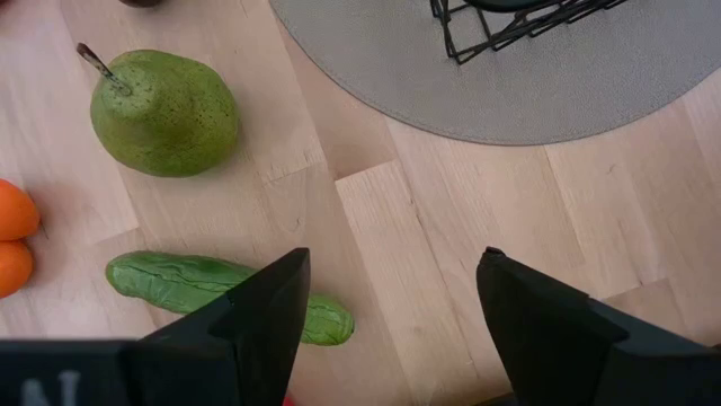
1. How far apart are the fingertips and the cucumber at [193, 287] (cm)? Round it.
15 cm.
